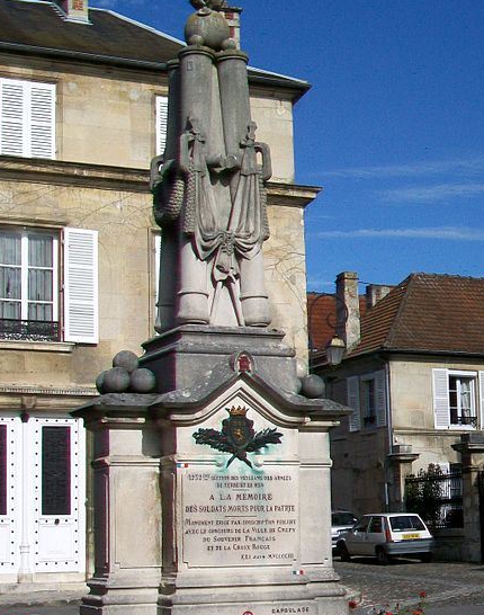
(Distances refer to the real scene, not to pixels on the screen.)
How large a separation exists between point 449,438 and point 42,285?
19.2m

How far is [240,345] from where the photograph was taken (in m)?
9.54

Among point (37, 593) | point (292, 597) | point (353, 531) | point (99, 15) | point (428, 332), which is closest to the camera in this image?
point (292, 597)

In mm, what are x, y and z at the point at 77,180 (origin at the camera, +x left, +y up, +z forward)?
(3009, 2310, 22125)

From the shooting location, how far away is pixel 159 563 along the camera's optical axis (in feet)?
29.7

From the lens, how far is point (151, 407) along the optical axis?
9.12m

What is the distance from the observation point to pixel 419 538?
99.8 ft

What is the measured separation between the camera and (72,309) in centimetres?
2166

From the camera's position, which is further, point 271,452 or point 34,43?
point 34,43

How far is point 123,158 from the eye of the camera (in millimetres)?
22785

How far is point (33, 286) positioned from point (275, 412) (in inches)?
507

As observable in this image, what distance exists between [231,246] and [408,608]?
9063mm

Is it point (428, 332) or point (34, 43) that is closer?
point (34, 43)

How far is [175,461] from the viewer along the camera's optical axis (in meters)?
9.00

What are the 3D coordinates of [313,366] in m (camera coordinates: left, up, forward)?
(-2.53, -2.09, 42.84)

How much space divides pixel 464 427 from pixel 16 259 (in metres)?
19.9

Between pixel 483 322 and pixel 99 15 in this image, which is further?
pixel 483 322

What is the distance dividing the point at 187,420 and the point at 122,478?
0.65 meters

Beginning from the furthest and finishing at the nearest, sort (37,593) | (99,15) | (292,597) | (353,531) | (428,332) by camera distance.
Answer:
(428,332)
(353,531)
(99,15)
(37,593)
(292,597)

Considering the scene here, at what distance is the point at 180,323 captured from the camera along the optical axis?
9.56 meters

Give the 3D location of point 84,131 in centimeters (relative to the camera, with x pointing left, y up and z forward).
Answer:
(292, 328, 2258)

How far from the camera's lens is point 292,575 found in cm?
925

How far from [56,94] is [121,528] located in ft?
48.7
